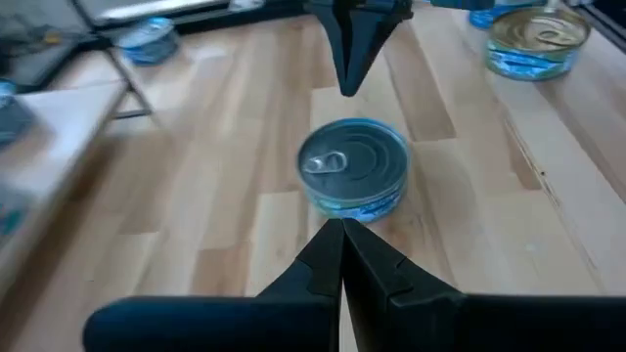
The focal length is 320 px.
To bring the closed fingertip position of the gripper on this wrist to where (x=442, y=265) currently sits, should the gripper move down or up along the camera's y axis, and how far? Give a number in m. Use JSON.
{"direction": "down", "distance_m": 0.038}

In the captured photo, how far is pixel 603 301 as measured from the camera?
1.38 inches

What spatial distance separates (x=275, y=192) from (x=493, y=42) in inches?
10.47

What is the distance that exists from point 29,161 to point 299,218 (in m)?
0.258

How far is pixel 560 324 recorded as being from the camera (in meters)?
0.036

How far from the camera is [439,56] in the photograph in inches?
14.33

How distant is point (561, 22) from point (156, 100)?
1.525ft

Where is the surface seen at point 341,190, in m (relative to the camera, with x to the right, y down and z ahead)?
(0.019, 0.008, 0.224)

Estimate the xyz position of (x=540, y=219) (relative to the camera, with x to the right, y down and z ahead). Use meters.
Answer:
(0.157, 0.028, 0.218)

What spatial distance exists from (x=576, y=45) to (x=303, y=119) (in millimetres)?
265

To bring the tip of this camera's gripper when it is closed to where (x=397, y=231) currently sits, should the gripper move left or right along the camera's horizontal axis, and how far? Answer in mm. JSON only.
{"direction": "right", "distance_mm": 50}

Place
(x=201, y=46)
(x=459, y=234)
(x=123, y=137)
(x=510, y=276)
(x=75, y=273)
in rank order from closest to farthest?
(x=510, y=276), (x=459, y=234), (x=75, y=273), (x=123, y=137), (x=201, y=46)

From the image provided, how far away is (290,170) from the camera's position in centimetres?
28.8

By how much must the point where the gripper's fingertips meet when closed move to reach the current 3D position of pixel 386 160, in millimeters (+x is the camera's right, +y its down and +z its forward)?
(42, -32, 122)

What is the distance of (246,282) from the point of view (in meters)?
0.226

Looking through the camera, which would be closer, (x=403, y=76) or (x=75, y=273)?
(x=75, y=273)

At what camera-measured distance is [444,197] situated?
24.3 centimetres

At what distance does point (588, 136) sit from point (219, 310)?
32.5 centimetres

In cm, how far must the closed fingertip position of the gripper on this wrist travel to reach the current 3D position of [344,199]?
10.9

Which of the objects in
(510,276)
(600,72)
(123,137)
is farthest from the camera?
(123,137)

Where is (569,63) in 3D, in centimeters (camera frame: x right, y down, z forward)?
(24.5, -11.2, 30.2)

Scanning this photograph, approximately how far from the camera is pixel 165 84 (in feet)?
1.405

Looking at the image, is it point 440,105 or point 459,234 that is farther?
point 440,105

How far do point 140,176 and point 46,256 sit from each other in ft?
0.331

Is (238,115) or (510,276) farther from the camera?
(238,115)

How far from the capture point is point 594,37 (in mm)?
340

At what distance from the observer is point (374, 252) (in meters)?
0.078
